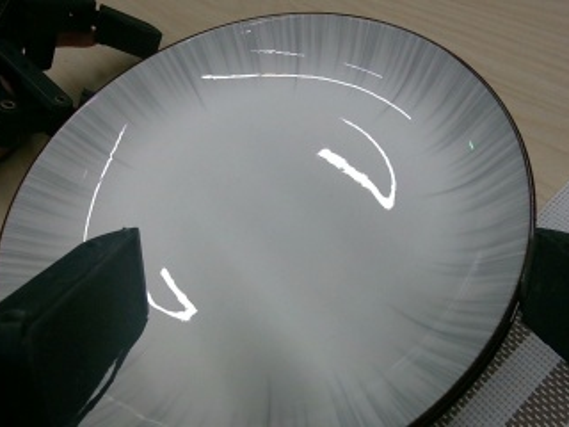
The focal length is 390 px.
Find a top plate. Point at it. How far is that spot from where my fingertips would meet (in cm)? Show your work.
Where the fingertips would meet: pixel (326, 235), depth ≈ 11.2 cm
Top plate: pixel (303, 150), depth ≈ 19.3 cm
Forward = object depth − fingertip depth = 19.3 − 11.2 = 8.1 cm
Right of the fingertips ≈ -0.5 cm
Down from the fingertips ≈ -3.8 cm
Distance = √(forward² + right² + down²) = √(8.1² + (-0.5)² + (-3.8)²) = 9.0 cm
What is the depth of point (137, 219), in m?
0.188
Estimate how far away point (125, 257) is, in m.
0.076
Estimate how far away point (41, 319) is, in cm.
5.5
